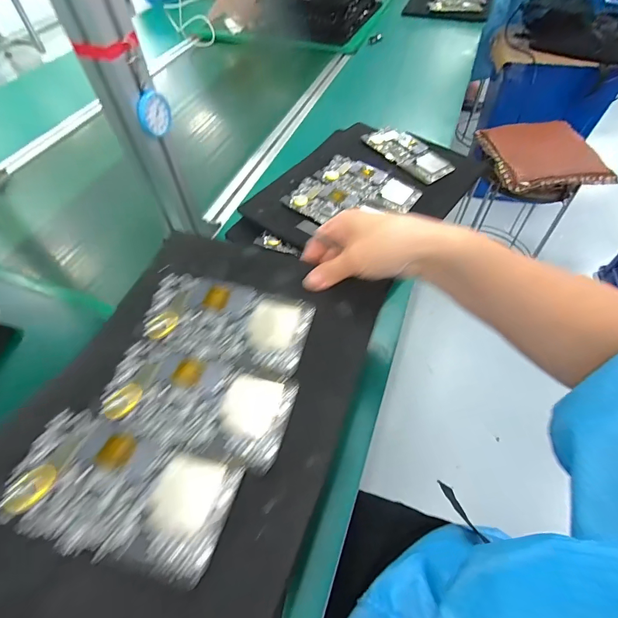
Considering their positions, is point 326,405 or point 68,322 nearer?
point 326,405

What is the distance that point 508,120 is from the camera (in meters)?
1.188

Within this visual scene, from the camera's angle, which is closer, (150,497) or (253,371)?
(150,497)

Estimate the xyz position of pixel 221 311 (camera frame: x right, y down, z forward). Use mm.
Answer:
(-83, 2, 334)

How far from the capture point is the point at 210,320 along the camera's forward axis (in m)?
0.331

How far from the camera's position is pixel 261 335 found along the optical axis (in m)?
0.320

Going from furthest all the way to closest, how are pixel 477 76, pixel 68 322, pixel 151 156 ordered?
pixel 477 76
pixel 68 322
pixel 151 156

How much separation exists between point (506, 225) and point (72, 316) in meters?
1.428

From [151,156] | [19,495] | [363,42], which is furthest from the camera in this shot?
[363,42]

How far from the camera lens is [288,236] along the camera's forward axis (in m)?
0.495

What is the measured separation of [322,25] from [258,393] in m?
0.920

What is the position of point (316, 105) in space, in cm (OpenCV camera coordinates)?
(1.5, -41.7, 72.2)

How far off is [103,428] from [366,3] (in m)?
1.111

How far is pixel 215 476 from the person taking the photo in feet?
0.830

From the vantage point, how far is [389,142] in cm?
58.8

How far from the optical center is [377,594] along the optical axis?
349 mm

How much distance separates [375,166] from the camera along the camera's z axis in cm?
55.8

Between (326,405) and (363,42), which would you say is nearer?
(326,405)

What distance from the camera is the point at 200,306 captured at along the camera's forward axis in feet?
1.106

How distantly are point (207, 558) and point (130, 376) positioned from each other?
6.11 inches

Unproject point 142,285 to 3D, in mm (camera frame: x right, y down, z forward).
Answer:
(-175, -25, 370)

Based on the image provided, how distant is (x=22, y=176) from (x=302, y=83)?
26.10 inches

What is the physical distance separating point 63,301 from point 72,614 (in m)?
0.472
